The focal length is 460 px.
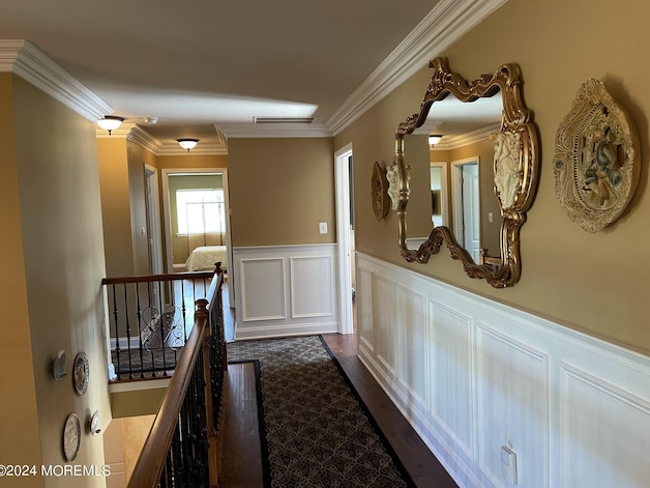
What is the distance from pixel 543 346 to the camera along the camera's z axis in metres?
1.70

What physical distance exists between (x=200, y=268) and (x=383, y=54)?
8.35 metres

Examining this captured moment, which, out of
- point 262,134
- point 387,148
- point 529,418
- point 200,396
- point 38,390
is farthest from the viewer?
point 262,134

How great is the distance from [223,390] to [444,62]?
272 centimetres

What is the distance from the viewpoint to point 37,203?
2.88 metres

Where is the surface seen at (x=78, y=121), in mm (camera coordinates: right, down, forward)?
(-1970, -975, 3694)

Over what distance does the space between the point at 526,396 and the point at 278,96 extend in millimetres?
3023

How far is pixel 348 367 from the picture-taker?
13.9ft

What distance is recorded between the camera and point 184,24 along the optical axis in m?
2.35

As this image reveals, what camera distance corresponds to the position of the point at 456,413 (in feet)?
8.08

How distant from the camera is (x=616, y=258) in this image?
4.45ft

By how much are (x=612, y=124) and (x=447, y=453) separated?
197 cm

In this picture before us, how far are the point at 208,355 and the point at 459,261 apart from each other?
4.73ft

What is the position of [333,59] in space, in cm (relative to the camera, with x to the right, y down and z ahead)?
(6, -119, 298)

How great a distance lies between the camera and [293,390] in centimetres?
374

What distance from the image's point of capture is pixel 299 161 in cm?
534

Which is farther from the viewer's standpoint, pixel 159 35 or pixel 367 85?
pixel 367 85

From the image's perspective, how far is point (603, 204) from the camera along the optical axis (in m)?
1.36

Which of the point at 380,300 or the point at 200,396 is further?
the point at 380,300

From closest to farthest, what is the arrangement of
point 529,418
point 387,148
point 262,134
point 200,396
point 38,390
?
point 529,418 → point 200,396 → point 38,390 → point 387,148 → point 262,134

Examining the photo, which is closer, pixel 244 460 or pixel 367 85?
pixel 244 460

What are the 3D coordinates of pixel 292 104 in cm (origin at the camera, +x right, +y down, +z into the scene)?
(-30, -127, 420)

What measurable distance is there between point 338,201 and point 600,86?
4044 mm
